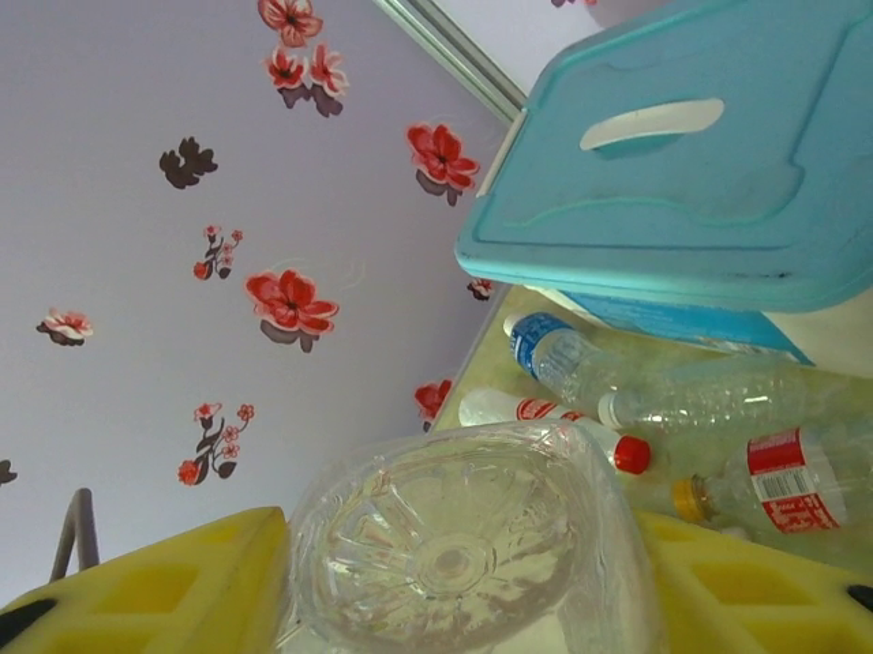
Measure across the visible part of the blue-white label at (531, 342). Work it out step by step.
Actual size: about 5.8 cm
Opposite edges: (518, 362), (551, 315)
Size in pixels = sqrt((551 - 518)^2 + (362 - 315)^2) = 57 px
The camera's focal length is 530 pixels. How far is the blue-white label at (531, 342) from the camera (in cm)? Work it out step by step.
Distance = focal length * actual size / size in pixels = 530 * 5.8 / 57 = 53.9 cm
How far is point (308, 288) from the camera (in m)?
0.66
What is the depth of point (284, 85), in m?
0.60
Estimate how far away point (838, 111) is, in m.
0.26
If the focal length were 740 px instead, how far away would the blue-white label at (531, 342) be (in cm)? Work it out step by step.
Distance = focal length * actual size / size in pixels = 740 * 5.8 / 57 = 75.3 cm
